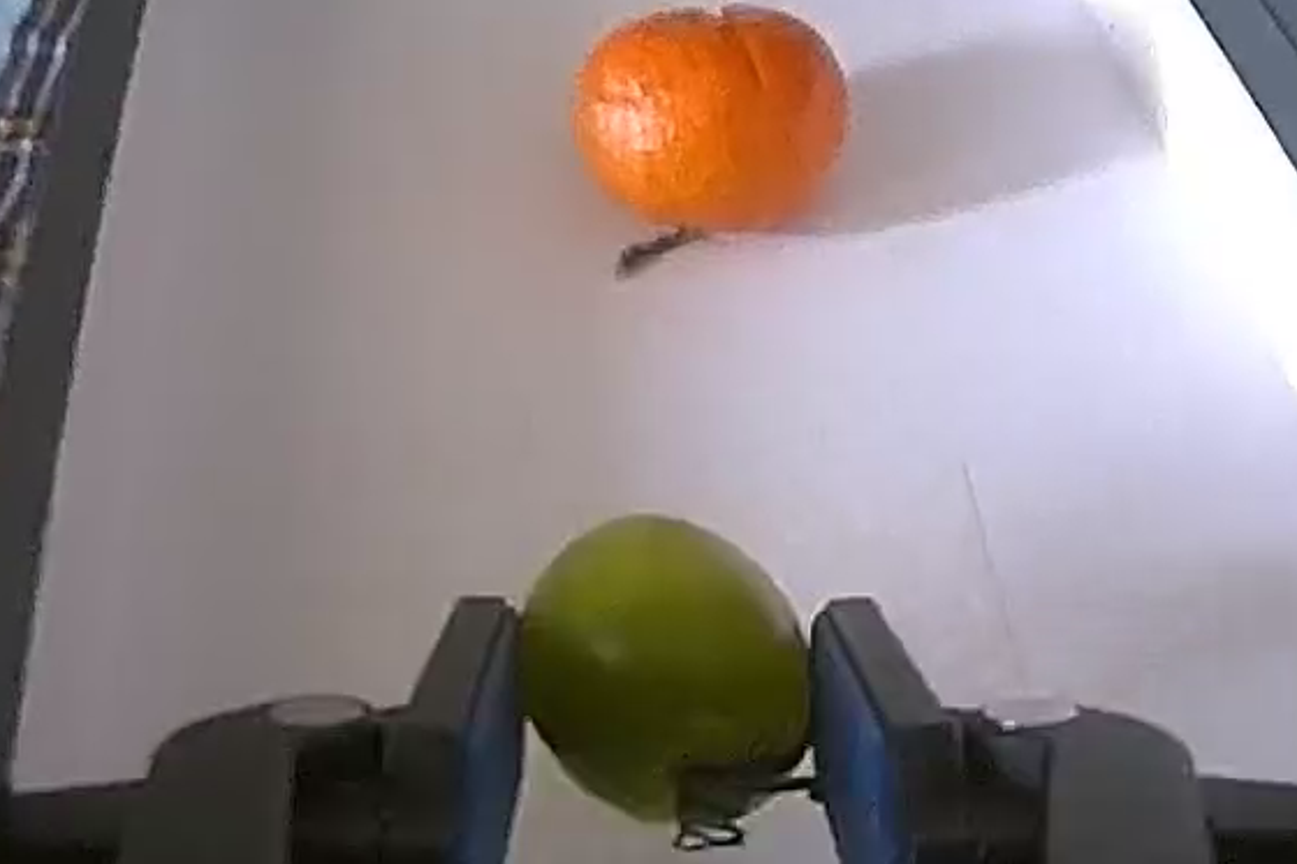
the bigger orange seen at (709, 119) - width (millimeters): 40
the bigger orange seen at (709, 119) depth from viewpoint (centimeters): 25
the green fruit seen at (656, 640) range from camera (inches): 5
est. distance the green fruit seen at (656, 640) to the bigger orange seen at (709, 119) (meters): 0.13
